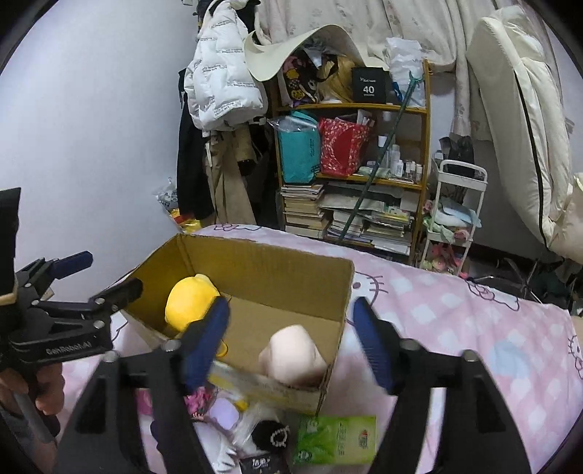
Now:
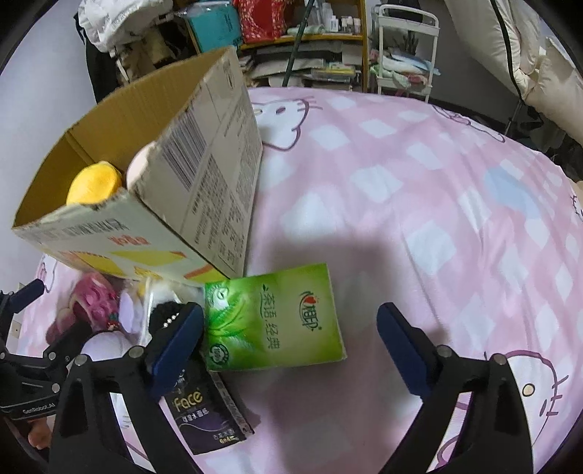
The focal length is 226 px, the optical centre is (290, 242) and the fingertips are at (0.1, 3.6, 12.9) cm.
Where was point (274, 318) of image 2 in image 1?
[343, 440]
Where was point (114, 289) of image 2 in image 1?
[207, 392]
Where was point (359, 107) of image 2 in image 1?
[414, 291]
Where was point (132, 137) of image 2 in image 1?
[240, 275]
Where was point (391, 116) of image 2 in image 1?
[436, 300]
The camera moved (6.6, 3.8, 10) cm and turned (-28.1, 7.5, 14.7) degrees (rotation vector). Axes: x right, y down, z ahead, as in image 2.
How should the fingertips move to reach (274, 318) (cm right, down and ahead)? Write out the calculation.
Match in image 1: (343, 440)
Lens distortion: too large to triangulate
Depth by eye ≈ 10.7 cm
Right of the camera ≈ -0.8 cm
Down from the camera ≈ 3.8 cm
From the fingertips = (right, down, depth) - fingertips = (-0.8, 3.8, 10.7) - (0.1, 3.6, 12.9) = (-0.9, 0.2, -2.2) cm
Between the fingers? yes
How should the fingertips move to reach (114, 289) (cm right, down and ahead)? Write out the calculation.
Match in image 1: (207, 392)
Lens distortion: too large to triangulate
Depth by eye ≈ 15.4 cm
Right of the camera ≈ -15.9 cm
Down from the camera ≈ 4.3 cm
From the fingertips = (right, down, depth) - fingertips = (-15.9, 4.3, 15.4) - (0.1, 3.6, 12.9) = (-16.0, 0.7, 2.5) cm
Between the fingers? no
